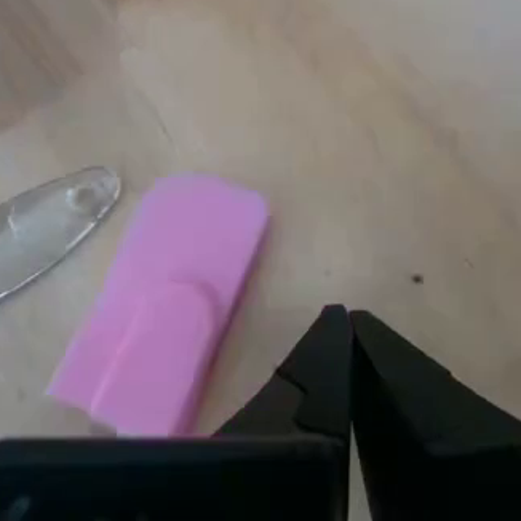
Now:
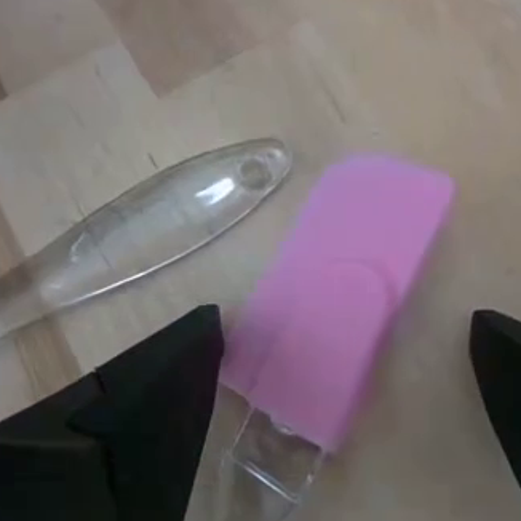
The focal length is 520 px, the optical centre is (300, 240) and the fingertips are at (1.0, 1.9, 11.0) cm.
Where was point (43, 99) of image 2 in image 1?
out of view
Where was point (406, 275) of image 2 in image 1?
[232, 287]
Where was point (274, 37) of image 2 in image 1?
[100, 66]
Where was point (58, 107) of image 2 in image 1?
out of view
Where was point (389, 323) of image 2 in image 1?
[218, 335]
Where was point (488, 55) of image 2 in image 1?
[305, 63]
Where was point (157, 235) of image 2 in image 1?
out of view
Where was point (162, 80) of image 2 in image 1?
out of view
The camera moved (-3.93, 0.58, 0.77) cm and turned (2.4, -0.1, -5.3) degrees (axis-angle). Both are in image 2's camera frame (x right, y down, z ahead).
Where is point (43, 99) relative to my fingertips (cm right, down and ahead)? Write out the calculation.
Match in image 1: out of view, so can't triangulate
Estimated depth ≈ 11.9 cm
Right of the camera = (x - centre x) × depth / focal length = (43 - 300) × 11.9 / 520 = -5.9 cm
Down from the camera = (y - centre y) × depth / focal length = (99 - 240) × 11.9 / 520 = -3.2 cm
From the fingertips = (right, down, depth) - fingertips = (-5.9, -3.2, 11.9) - (1.0, 1.9, 11.0) = (-6.9, -5.1, 0.9) cm
Between the fingers? no
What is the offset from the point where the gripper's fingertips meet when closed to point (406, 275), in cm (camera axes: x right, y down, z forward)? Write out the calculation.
Match in image 1: (232, 287)
Lens distortion: small
With the camera's turn undone = (232, 287) rotated by (-2.4, 0.1, 5.3) degrees = (228, 303)
Disparity in x = 228 - 406 = -178 px
Pixels from centre = 228 - 300 = -72 px
Depth = (focal length × move right - pixels from centre × move ahead) / disparity = (520 × (-3.93) - (-72) × 0.77) / (-178) = (-2043.6 - (-55.44)) / (-178) = -1988.16 / (-178) = 11.2 cm
Right of the camera = (x - centre x) × depth / focal length = (406 - 300) × 11.2 / 520 = 2.3 cm
Down from the camera = (y - centre y) × depth / focal length = (275 - 240) × 11.2 / 520 = 0.8 cm
From the fingertips = (right, down, depth) - fingertips = (2.3, 0.8, 11.2) - (1.0, 1.9, 11.0) = (1.3, -1.1, 0.2) cm
Between the fingers? maybe
